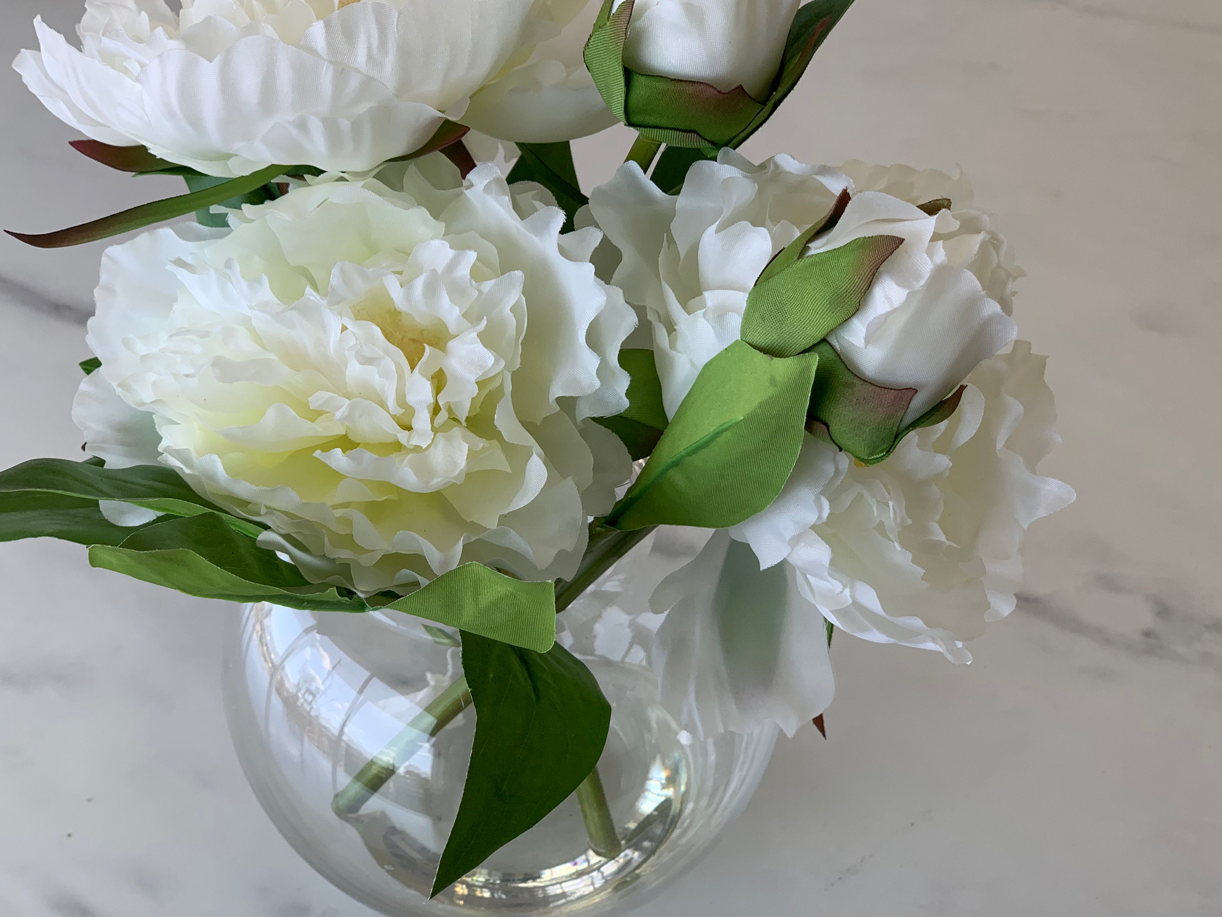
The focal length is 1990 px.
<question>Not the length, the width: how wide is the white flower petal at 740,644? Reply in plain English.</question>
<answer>I'd put it at 4.5 centimetres.</answer>
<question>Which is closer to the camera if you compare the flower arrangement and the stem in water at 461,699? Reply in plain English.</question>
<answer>The flower arrangement is nearer the lens.</answer>
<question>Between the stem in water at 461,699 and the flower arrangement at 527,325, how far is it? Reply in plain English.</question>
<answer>About 15.1 centimetres, straight-line.</answer>
